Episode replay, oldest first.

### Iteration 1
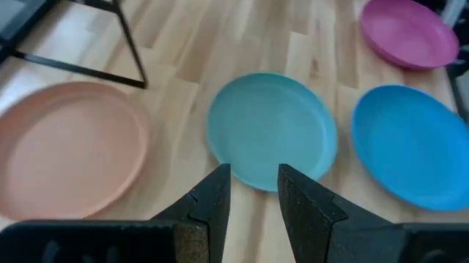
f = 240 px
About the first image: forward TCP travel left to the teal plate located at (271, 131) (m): 0.23
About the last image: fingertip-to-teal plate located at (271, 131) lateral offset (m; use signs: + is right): 0.04

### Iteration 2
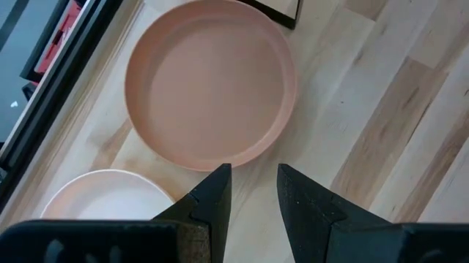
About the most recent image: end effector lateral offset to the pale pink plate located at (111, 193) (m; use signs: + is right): -0.16
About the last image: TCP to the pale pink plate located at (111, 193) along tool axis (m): 0.14
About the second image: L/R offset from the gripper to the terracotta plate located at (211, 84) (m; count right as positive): -0.04
